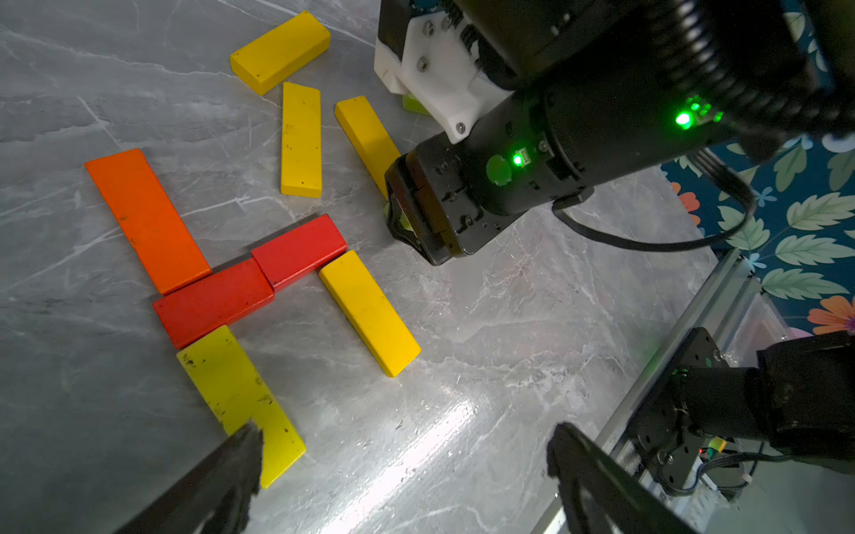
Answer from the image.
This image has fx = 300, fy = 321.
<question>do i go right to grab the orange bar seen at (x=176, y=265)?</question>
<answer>Nope.</answer>
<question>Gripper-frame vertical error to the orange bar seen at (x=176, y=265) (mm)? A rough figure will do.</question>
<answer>Up: 7 mm.</answer>
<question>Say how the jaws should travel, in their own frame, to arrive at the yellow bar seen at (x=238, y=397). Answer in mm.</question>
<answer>Left: 103 mm; down: 56 mm; forward: 64 mm.</answer>
